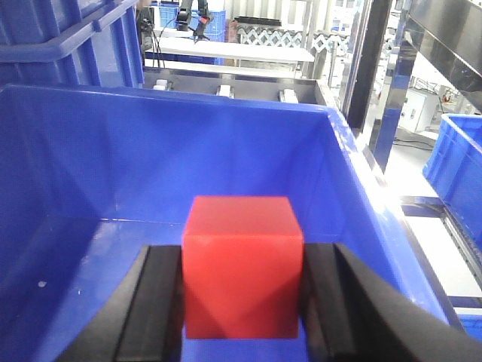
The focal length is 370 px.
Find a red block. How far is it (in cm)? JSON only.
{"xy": [243, 241], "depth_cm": 10.1}
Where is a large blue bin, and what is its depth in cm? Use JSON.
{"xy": [106, 167], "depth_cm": 42.4}
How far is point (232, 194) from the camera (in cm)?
45.3
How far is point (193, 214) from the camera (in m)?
0.11
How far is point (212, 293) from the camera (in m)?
0.10
